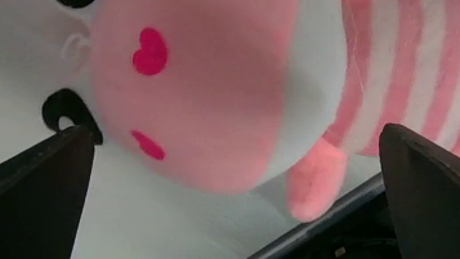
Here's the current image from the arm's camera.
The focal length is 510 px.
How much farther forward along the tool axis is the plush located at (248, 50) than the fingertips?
Approx. 2.4 cm.
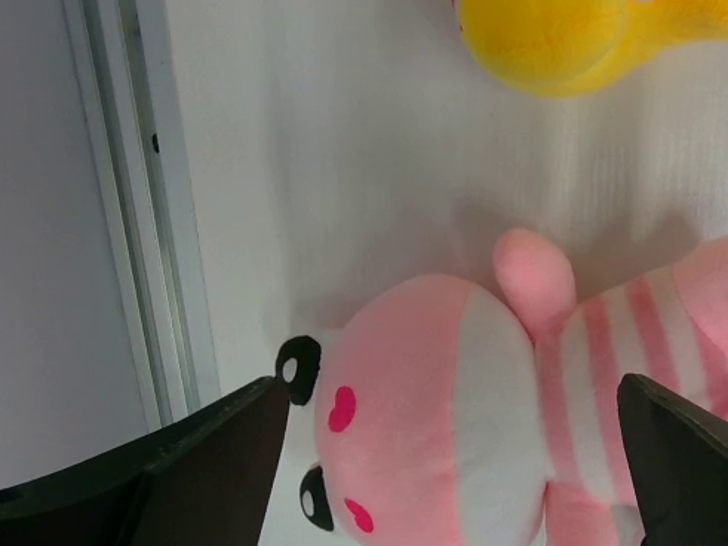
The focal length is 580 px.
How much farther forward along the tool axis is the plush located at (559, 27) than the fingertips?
Approx. 6.5 cm.
